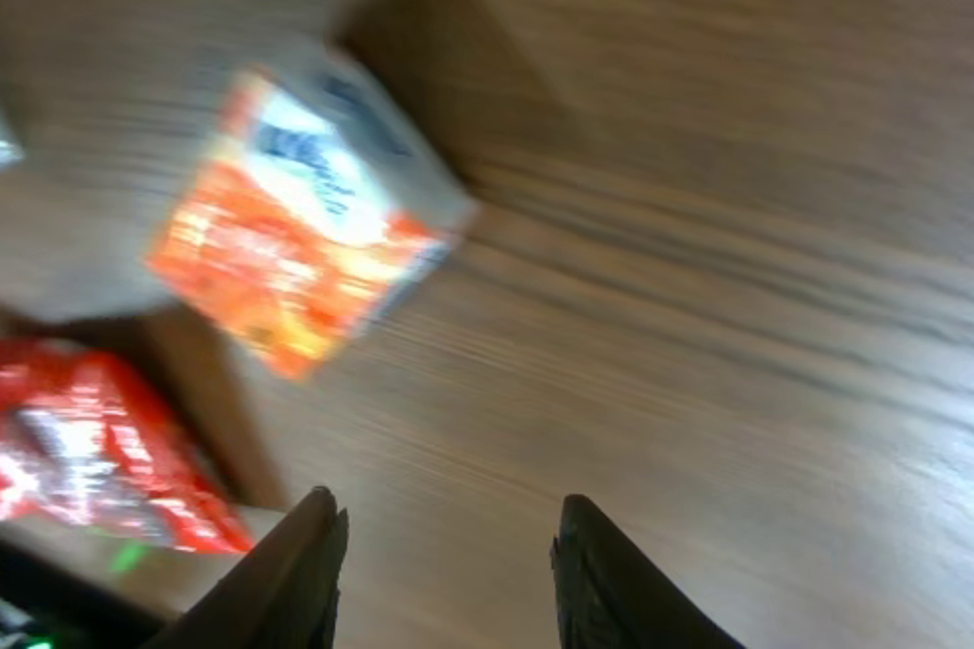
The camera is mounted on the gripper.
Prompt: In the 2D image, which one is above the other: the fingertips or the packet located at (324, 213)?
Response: The packet located at (324, 213).

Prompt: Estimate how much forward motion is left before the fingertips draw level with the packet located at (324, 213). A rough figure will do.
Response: Roughly 6 cm.

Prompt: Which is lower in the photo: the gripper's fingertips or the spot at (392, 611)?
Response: The spot at (392, 611).

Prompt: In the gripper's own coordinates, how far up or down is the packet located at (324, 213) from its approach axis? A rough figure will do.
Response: 3 cm up.

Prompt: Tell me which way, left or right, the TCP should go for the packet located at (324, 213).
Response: Left.

